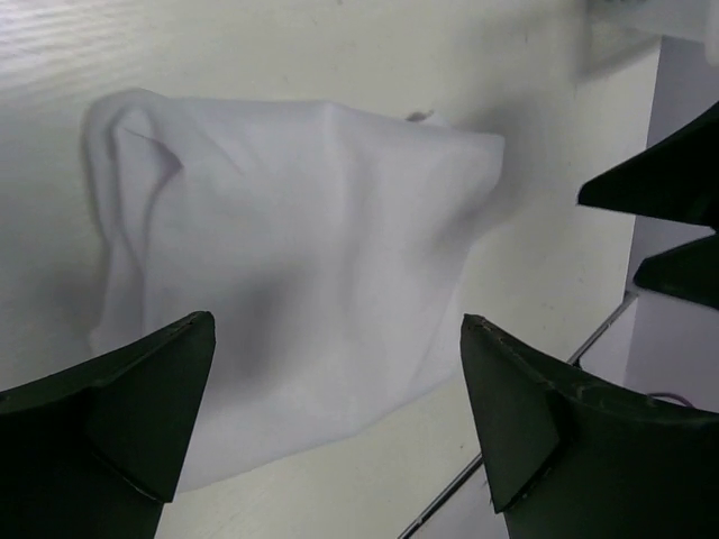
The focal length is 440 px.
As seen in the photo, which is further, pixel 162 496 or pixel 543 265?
pixel 543 265

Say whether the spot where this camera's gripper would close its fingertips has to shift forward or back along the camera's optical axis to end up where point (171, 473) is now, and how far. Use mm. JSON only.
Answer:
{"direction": "back", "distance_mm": 33}

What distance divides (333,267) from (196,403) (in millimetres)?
155

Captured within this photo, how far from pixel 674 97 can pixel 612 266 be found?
0.733 feet

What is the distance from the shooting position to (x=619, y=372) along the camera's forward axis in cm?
79.1

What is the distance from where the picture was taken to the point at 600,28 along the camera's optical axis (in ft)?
1.307

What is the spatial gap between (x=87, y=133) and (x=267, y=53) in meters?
0.091

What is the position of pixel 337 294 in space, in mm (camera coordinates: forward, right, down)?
(286, -9, 14)

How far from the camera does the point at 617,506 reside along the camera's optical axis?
64 millimetres

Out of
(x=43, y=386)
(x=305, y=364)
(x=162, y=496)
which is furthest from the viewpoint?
(x=305, y=364)

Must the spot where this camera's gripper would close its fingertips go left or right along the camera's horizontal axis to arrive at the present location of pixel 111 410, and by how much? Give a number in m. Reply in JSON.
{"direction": "left", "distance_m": 0.043}

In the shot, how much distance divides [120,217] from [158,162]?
3.0cm

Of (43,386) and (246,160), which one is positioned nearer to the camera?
(43,386)

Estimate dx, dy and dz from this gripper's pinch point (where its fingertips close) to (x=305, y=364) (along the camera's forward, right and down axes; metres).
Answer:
(0.136, -0.024, 0.042)

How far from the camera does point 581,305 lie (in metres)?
0.580

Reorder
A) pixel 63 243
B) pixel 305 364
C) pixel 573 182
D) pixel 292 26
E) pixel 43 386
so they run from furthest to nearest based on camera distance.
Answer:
pixel 573 182 → pixel 305 364 → pixel 292 26 → pixel 63 243 → pixel 43 386

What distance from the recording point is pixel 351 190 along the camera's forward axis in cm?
26.6

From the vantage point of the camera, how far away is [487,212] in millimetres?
374

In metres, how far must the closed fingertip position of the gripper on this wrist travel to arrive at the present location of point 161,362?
0.058

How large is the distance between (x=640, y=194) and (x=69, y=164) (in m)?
0.288

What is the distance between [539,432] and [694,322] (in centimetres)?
76.8

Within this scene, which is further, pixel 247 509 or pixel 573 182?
pixel 573 182

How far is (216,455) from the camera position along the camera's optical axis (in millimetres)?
259

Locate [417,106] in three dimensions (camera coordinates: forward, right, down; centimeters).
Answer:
(28.6, 4.3, -10.9)

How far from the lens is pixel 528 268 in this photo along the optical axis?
1.491ft

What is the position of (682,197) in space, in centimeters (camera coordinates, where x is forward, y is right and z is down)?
(24.4, 18.6, -4.3)

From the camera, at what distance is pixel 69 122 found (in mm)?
172
